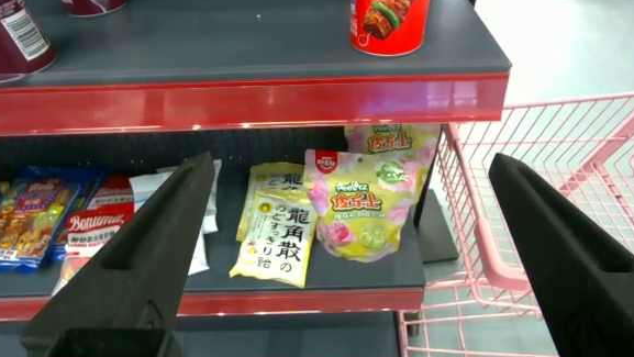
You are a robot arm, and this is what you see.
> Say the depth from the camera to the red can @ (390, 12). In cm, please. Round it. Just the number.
28
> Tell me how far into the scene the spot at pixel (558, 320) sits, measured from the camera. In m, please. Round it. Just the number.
0.09
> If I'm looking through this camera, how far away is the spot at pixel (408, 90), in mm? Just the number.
300
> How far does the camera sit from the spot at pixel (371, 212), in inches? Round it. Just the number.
22
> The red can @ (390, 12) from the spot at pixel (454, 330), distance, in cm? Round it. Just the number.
99
